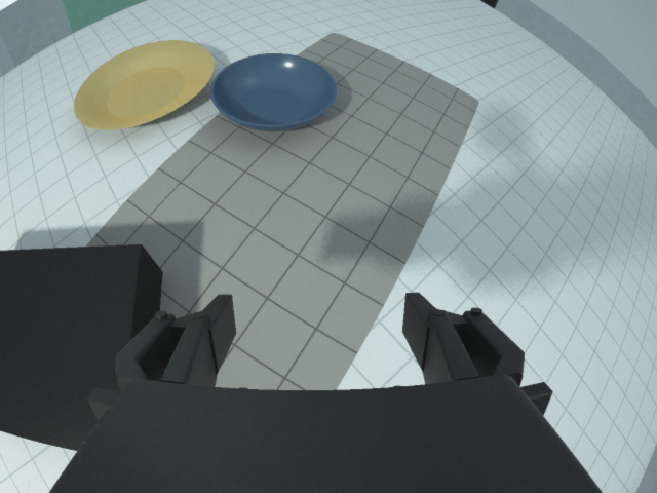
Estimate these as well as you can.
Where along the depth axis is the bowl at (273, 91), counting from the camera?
~339 millimeters
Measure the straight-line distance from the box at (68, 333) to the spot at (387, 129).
~338 millimeters
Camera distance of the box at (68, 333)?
~161 millimeters
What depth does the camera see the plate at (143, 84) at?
~329 millimeters
